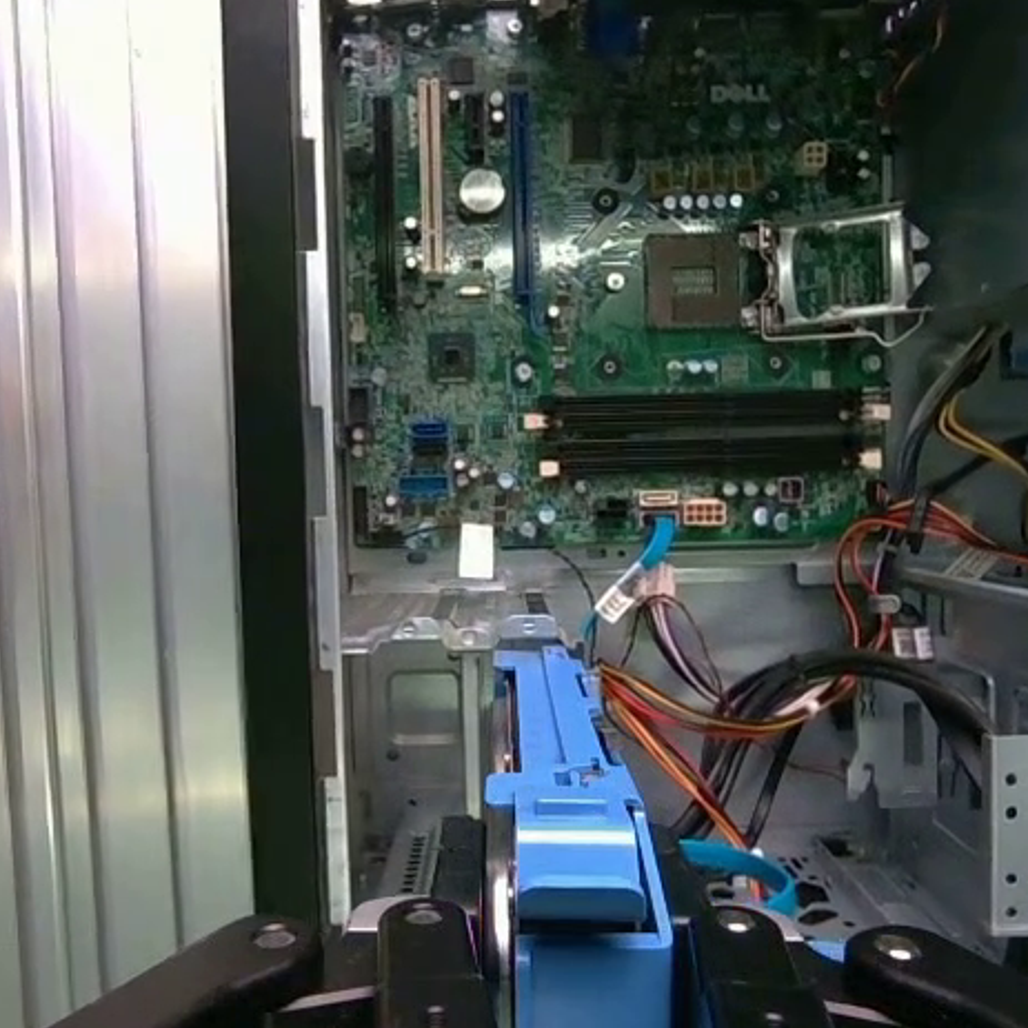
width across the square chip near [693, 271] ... 4.1 cm
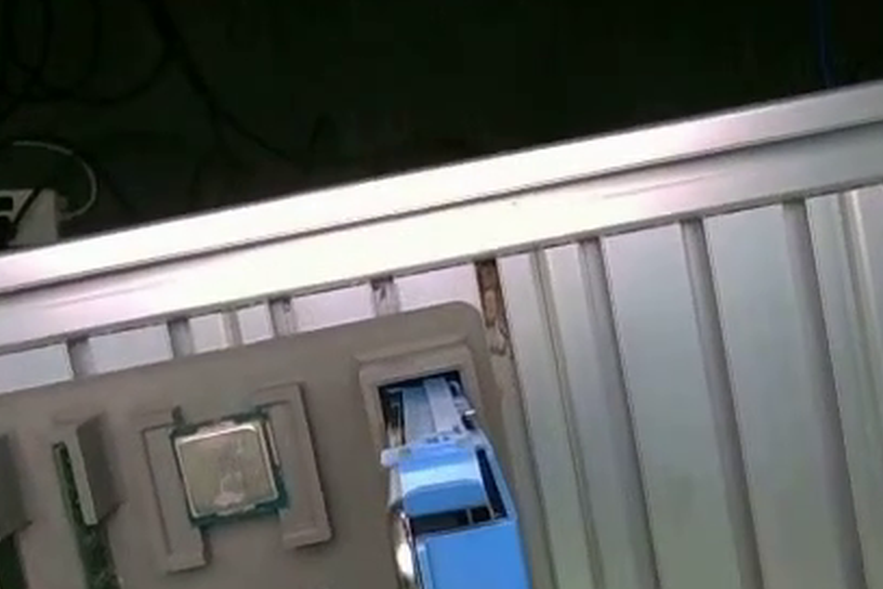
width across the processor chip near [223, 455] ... 3.3 cm
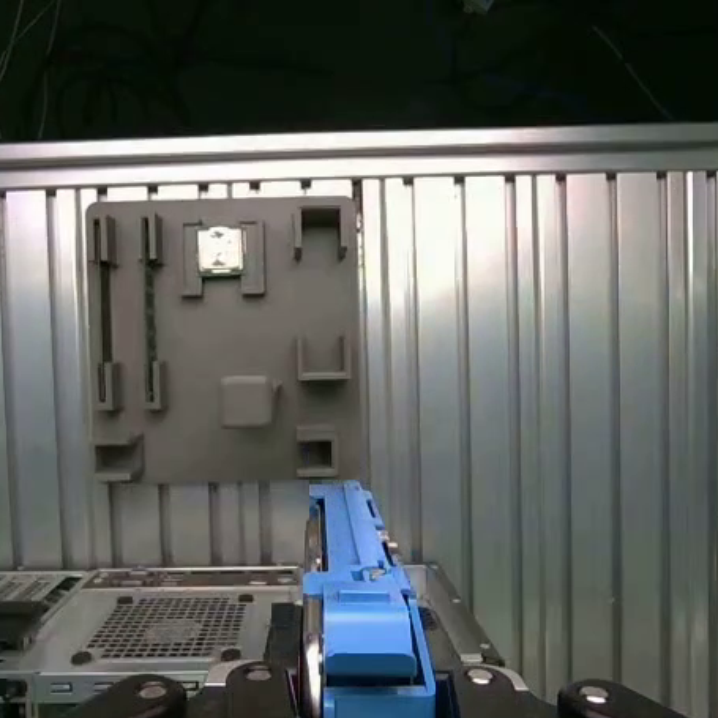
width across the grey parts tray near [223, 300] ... 20.3 cm
